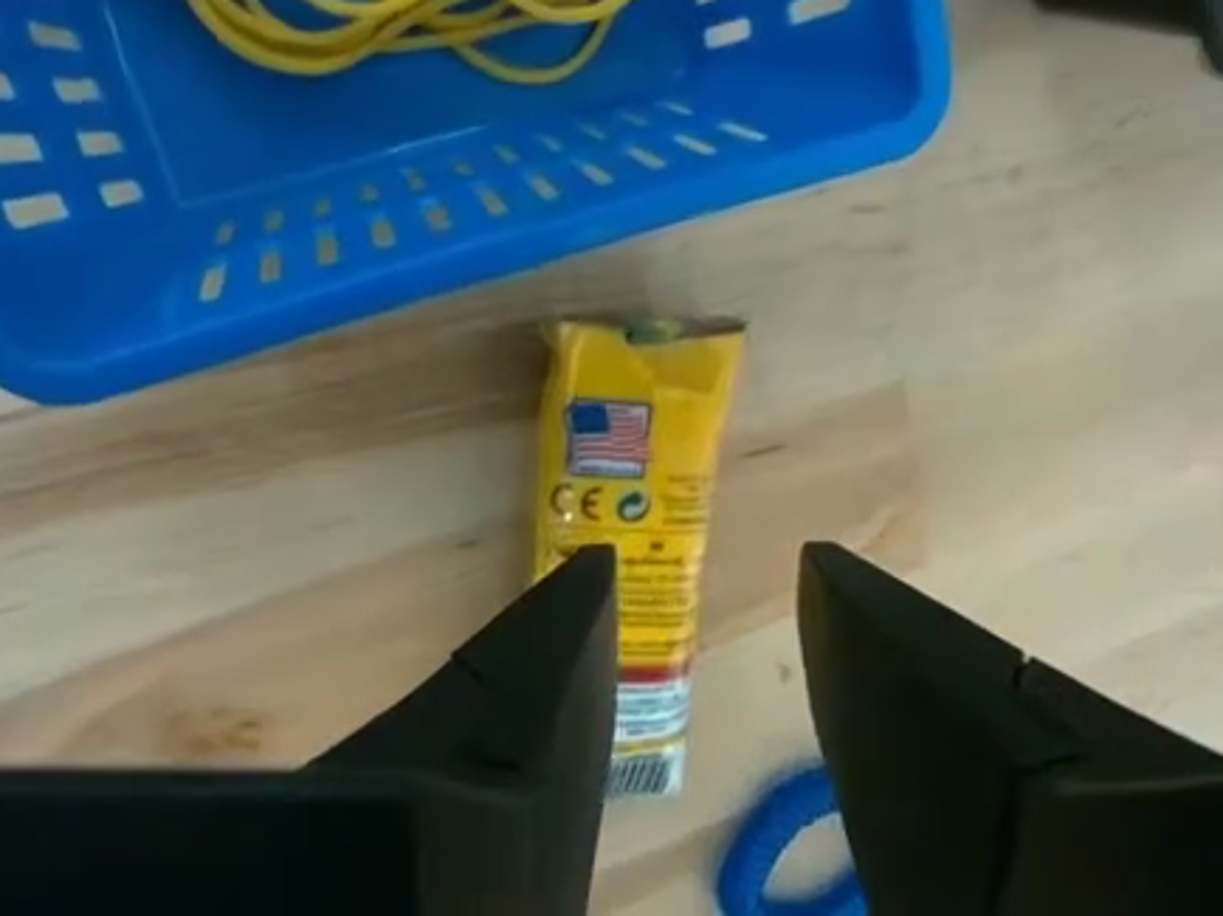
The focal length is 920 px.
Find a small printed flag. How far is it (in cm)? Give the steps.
Position in the image: (607, 424)
Edge pixels: (570, 439), (646, 439)
Size in pixels = 646 - 570 = 76 px
Physical size ~ 1.2 cm
Depth = focal length * physical size / size in pixels = 920 * 1.2 / 76 = 14.5 cm
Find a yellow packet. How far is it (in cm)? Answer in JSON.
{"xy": [643, 376], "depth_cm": 14.9}
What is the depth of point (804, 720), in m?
0.20
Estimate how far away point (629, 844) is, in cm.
20.0
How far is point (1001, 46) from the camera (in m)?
0.17
